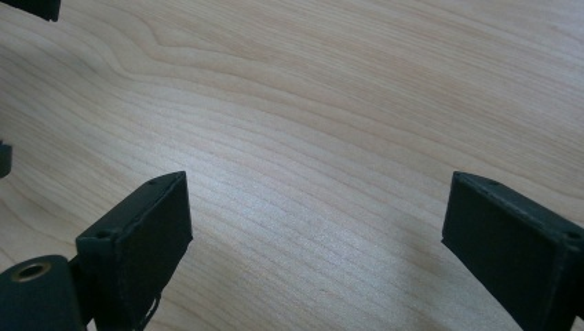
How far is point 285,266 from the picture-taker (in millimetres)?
113

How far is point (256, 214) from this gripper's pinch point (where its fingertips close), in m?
0.029

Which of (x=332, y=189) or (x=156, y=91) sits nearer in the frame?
(x=332, y=189)

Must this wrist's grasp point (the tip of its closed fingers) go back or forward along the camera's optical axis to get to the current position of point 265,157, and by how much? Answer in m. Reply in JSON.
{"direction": "forward", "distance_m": 0.022}

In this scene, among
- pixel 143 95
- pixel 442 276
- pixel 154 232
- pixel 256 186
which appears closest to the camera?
pixel 154 232

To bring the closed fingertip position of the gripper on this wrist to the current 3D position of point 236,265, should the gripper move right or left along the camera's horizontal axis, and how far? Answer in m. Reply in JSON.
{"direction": "left", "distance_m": 0.030}

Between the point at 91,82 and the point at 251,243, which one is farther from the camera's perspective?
the point at 91,82

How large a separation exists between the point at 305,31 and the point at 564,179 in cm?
14.2

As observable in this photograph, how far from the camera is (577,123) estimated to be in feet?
0.436

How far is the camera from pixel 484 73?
0.149m

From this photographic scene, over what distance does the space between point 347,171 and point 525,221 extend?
70 mm

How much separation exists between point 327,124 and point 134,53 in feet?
0.399

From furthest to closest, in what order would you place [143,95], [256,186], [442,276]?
[143,95], [256,186], [442,276]

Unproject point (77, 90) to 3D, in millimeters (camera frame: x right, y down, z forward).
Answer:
(-116, -41, 162)

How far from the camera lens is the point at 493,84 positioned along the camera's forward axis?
0.146 meters

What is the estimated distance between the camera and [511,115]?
13.7 centimetres

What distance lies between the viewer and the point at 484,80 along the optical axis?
14.7cm

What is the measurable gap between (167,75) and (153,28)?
4.3 cm

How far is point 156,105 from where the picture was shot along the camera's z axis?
0.503 ft

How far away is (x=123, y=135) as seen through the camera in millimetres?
146

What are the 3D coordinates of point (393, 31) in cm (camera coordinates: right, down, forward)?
(5.7, -7.5, 16.7)

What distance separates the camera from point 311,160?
5.23 inches

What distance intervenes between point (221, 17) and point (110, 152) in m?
0.103

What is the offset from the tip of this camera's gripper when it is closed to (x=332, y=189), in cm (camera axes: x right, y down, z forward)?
(0.9, 0.4, 1.3)

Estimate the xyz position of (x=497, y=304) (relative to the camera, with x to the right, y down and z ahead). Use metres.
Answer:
(0.071, 0.048, 0.102)

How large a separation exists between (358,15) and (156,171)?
0.141 metres

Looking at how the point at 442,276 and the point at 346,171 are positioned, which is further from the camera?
the point at 346,171
